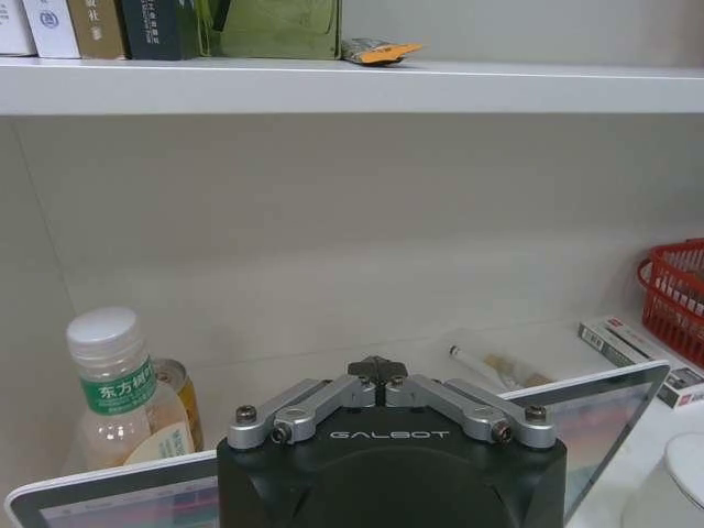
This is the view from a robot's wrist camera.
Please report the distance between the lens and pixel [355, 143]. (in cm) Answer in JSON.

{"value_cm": 44.5}

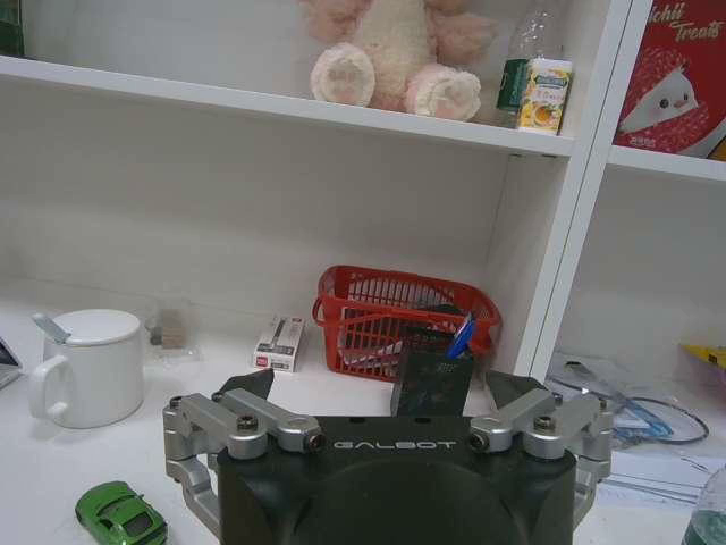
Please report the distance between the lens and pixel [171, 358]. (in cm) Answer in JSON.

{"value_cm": 58.2}

